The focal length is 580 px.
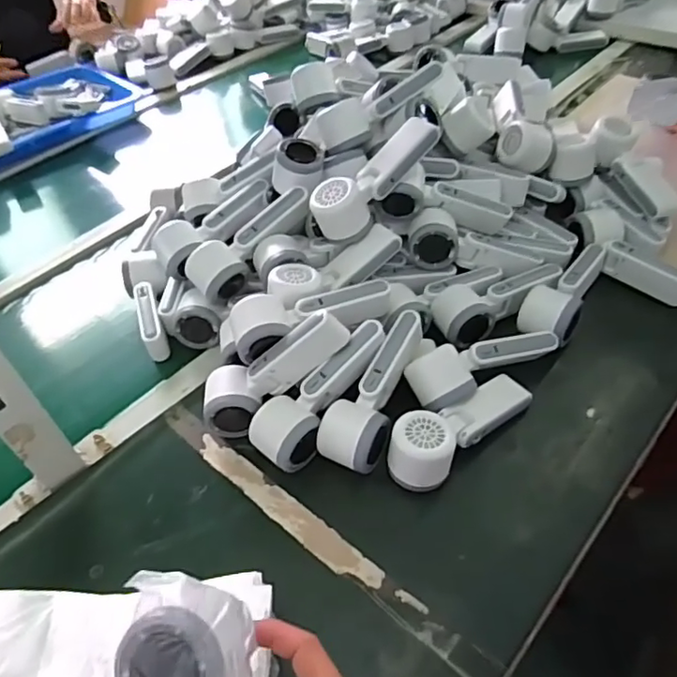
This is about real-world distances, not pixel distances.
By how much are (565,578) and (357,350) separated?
26.7 centimetres

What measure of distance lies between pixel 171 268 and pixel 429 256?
0.308m

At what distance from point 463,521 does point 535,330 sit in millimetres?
229

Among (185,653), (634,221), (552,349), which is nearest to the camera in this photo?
(185,653)

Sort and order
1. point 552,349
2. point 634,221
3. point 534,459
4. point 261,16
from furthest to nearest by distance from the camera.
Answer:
1. point 261,16
2. point 634,221
3. point 552,349
4. point 534,459

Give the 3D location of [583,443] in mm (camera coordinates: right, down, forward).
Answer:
(239, 103, 563)

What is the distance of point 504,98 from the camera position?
799mm

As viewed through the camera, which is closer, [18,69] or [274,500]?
[274,500]

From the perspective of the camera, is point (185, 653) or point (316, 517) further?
point (316, 517)

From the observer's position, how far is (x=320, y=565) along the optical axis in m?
0.498

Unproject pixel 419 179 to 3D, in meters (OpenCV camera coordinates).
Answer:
(0.095, -0.186, 0.677)

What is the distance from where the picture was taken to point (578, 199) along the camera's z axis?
0.769 metres

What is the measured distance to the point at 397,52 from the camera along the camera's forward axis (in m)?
1.262

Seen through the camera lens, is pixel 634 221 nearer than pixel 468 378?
No

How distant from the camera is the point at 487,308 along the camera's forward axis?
0.635m

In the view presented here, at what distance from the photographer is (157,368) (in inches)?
27.44

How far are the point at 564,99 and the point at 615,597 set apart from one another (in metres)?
0.942

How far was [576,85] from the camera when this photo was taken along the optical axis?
107.0cm

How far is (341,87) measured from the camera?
80.1 cm

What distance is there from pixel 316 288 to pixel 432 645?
1.142 feet

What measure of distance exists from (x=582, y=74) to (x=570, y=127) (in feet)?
1.299

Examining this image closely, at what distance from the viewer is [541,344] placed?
0.611 m

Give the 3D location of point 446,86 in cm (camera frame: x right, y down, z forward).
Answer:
(14.8, -34.3, 78.6)
